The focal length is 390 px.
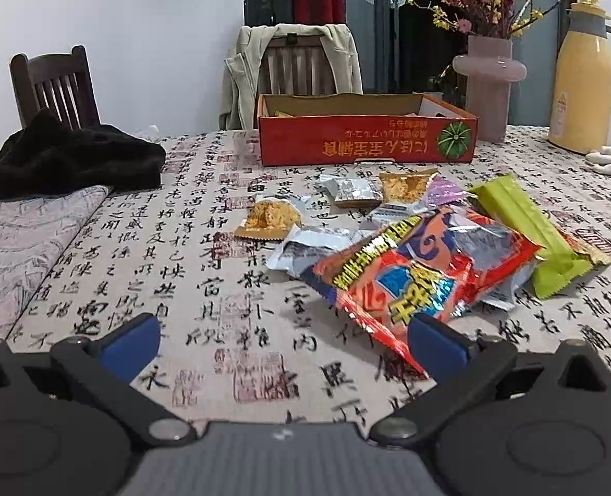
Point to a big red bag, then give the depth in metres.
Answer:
[416, 276], 0.242 metres

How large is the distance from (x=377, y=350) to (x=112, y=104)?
4.886 feet

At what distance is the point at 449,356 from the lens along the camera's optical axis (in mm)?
103

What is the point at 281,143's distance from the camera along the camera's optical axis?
0.504 m

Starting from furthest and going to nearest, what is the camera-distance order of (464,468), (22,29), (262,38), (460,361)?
1. (262,38)
2. (22,29)
3. (460,361)
4. (464,468)

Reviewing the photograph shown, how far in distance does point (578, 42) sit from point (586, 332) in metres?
0.640

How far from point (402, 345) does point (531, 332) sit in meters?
0.102

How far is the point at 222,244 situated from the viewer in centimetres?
34.2

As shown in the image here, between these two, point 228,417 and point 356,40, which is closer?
point 228,417

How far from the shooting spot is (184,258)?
0.321 m

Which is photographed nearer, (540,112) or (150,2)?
(150,2)

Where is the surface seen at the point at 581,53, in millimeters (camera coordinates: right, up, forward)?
(539, 357, 540)

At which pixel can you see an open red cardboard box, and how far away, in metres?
(367, 135), 0.507 metres

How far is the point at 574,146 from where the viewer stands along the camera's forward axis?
614mm

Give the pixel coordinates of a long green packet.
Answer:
[531,229]

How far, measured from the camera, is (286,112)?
2.267 feet

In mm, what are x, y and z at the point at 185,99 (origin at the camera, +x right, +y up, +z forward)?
(-580, 718, 1738)

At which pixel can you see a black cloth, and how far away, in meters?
(77, 159), 0.445 meters

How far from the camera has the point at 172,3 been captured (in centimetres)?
149.7

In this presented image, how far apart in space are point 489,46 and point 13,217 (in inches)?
30.88

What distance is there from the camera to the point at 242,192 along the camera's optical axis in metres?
0.444
